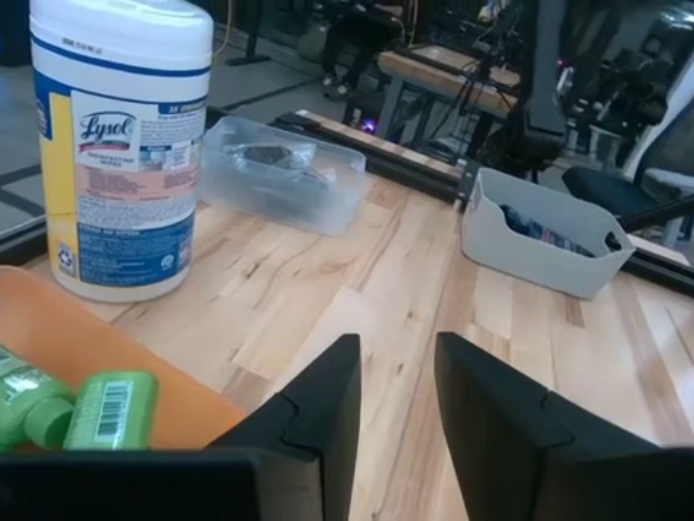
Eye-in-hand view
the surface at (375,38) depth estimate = 4.11 m
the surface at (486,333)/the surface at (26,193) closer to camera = the surface at (486,333)
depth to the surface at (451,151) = 3.39 m
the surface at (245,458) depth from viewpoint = 0.03 m
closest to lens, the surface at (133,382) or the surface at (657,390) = the surface at (133,382)
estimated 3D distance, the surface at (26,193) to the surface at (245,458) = 2.45 m
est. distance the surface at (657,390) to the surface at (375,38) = 4.20 m
